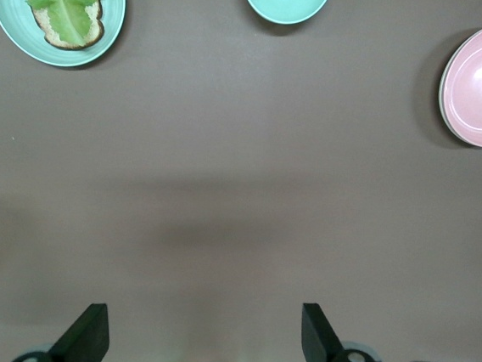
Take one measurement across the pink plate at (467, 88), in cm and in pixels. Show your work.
Real size ~ 16.3 cm
Edges: (467, 40), (467, 142)
Apparent size = 142 - 40 = 102 px
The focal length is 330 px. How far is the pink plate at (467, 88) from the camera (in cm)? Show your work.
Depth = focal length * real size / apparent size = 330 * 16.3 / 102 = 52.7 cm
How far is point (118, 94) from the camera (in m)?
0.55
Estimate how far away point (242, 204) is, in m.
0.60
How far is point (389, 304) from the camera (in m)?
0.65
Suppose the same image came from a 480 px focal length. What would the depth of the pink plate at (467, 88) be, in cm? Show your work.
Depth = focal length * real size / apparent size = 480 * 16.3 / 102 = 76.7 cm
